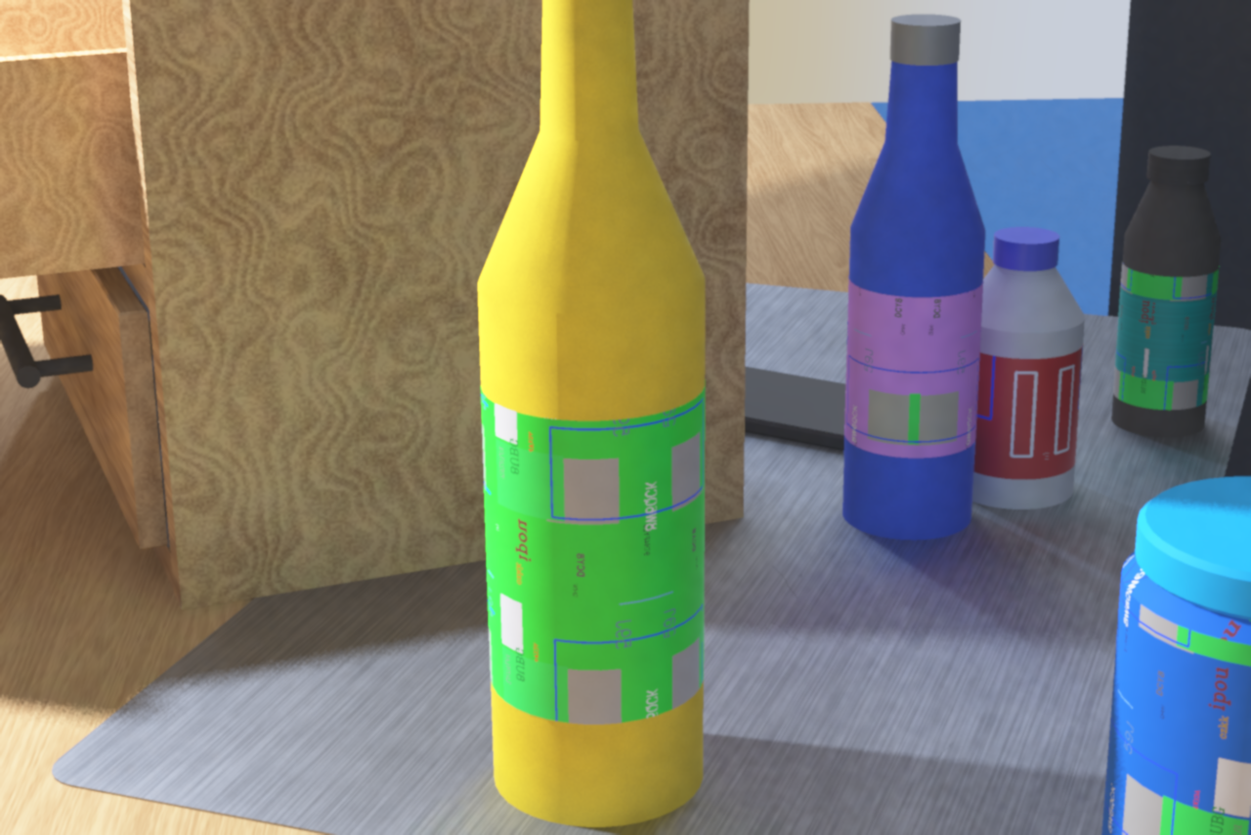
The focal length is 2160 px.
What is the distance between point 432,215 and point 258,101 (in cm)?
8.9

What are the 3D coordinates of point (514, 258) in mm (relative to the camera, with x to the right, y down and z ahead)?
(-36, -51, 698)

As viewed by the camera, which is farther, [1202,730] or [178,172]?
[178,172]

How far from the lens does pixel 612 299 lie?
2.255ft

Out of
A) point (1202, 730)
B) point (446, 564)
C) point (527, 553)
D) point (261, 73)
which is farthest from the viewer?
point (446, 564)

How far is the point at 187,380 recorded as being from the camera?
2.917 feet

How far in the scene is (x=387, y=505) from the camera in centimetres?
94.1

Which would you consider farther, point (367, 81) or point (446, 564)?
point (446, 564)

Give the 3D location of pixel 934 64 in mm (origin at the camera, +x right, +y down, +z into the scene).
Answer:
(132, -151, 925)

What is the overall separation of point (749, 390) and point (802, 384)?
0.031 m

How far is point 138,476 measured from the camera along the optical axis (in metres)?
0.922

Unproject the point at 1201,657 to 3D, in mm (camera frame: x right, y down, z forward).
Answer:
(168, 70, 630)

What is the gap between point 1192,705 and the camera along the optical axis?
636mm

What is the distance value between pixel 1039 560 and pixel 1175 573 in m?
0.328

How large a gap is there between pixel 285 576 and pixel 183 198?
0.173m

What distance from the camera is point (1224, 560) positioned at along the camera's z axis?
627mm

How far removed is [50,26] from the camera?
1.142 metres

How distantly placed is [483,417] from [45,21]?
1.730 feet

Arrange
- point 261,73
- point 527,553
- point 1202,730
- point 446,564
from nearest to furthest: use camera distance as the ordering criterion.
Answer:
point 1202,730 → point 527,553 → point 261,73 → point 446,564

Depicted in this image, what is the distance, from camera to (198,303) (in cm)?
88.1

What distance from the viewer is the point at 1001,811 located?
29.84 inches

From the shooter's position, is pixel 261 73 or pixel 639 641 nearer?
pixel 639 641

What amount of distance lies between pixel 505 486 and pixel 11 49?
1.800 feet
